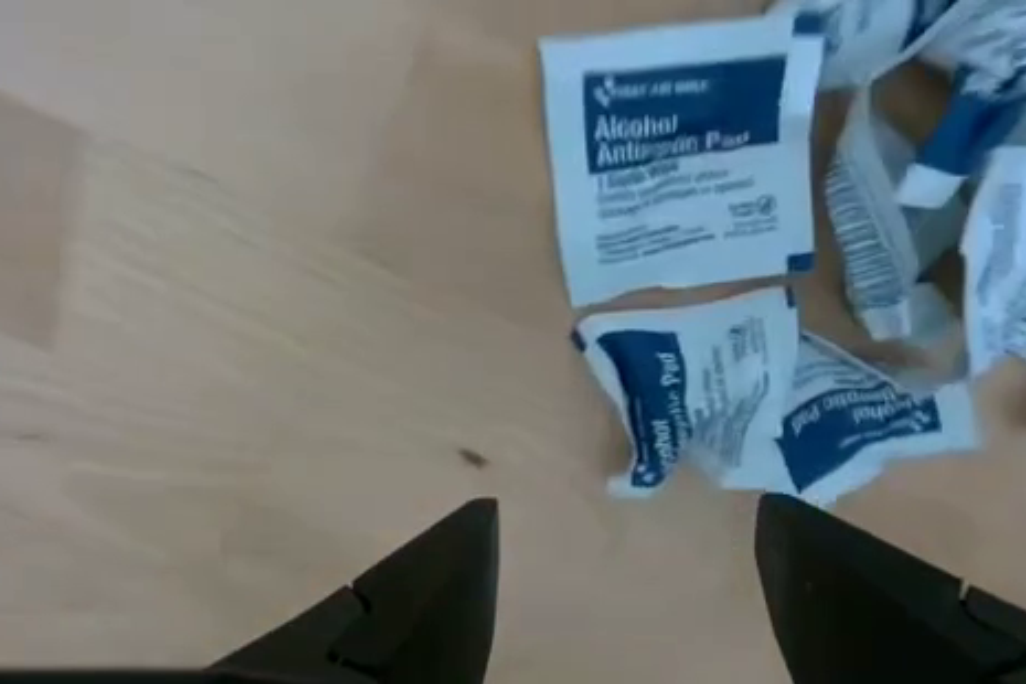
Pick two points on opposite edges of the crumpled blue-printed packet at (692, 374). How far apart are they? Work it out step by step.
Real span ≈ 3.6 cm
Edges: (682, 307), (708, 477)
Apparent span = √((708 - 682)² + (477 - 307)²) = 172 px
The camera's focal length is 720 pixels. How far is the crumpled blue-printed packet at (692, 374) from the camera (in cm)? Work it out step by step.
Depth = focal length × real span / apparent span = 720 × 3.6 / 172 = 15.1 cm
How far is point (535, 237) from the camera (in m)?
0.140
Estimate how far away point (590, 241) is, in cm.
13.9
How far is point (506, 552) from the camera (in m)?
0.172
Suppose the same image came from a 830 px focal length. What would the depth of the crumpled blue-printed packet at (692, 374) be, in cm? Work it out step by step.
Depth = focal length × real span / apparent span = 830 × 3.6 / 172 = 17.4 cm
